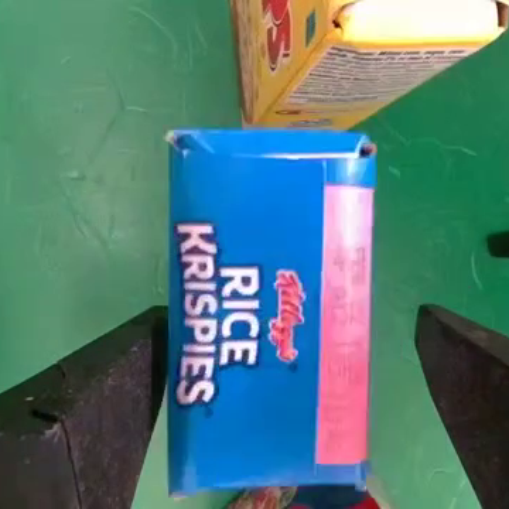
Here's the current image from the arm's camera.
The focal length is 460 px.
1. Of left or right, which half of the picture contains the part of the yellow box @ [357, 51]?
right
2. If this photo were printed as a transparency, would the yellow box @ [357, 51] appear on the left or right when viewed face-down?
left
